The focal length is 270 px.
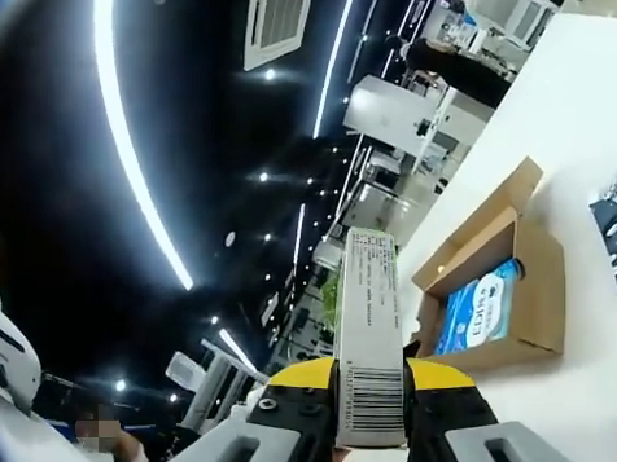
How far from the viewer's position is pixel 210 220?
10.484ft

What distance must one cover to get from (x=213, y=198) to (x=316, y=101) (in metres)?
2.326

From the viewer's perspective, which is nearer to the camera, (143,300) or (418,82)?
(143,300)

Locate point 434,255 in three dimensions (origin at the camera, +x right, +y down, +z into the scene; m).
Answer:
(0.280, 0.055, 0.559)

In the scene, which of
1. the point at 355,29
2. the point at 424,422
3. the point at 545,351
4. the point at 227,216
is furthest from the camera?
the point at 355,29

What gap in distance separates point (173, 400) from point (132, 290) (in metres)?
2.122

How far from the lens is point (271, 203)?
14.629 feet

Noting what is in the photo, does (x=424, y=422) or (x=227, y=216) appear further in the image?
(x=227, y=216)

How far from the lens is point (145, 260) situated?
2.503 m

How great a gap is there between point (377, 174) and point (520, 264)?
5391mm

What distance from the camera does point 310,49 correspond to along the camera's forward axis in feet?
10.187

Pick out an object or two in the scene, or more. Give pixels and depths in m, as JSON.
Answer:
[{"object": "open shoe box", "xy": [498, 280], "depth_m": 0.291}]

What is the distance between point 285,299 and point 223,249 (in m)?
2.195

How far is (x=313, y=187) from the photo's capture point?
5.353m

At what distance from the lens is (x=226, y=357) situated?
2.338 meters

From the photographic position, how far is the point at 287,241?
530.7cm

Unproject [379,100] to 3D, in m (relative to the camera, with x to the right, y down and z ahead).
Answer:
(1.378, -2.785, 5.149)

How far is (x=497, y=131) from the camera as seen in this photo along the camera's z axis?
0.679 metres
